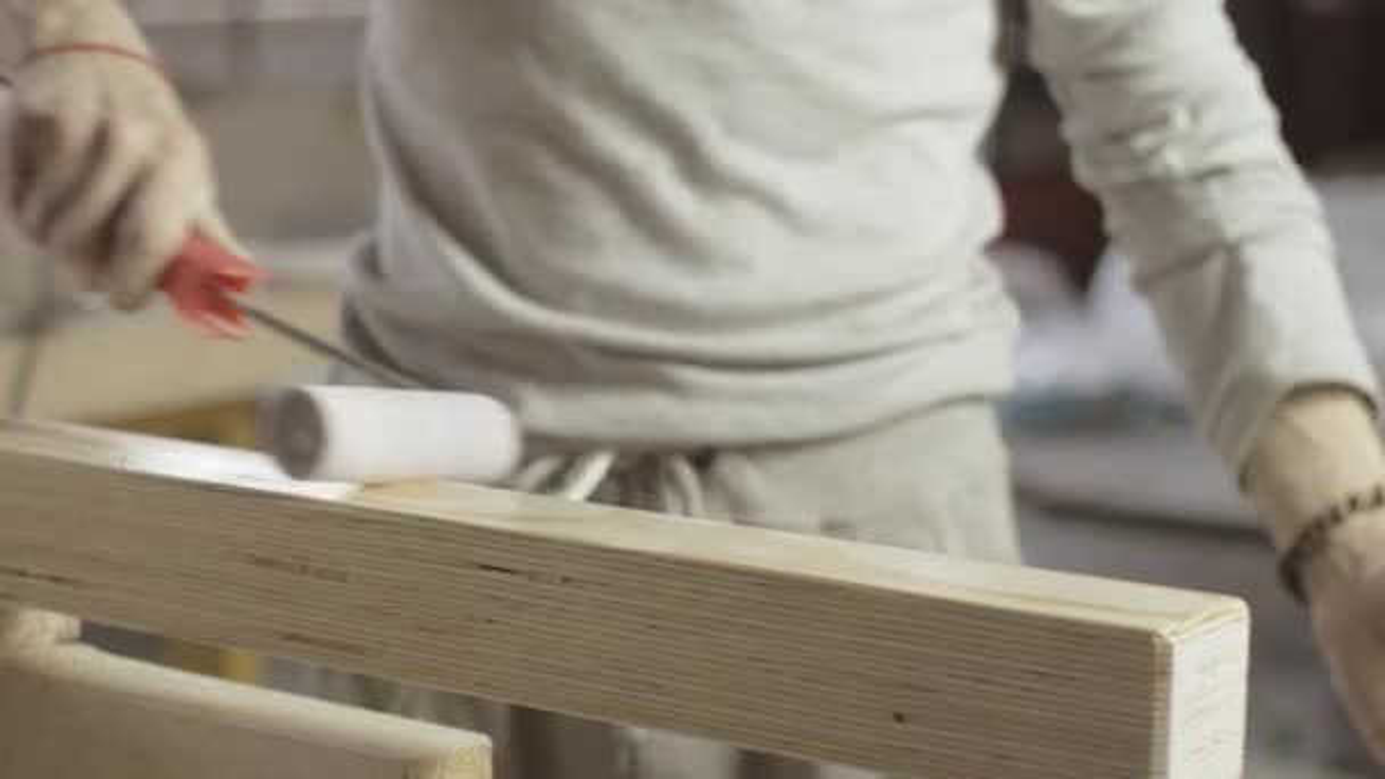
How far away from the viewer does the paint roller at (347, 415) sit?
=> 1.28 m
i need the depth for the red roller handle at (210, 285)
=> 1.42 m
Is the spot at (1240, 331) in excess of 2 m from the lens?
=> no
Please report the distance between the lens and the spot at (1185, 265).
=> 1.58 m
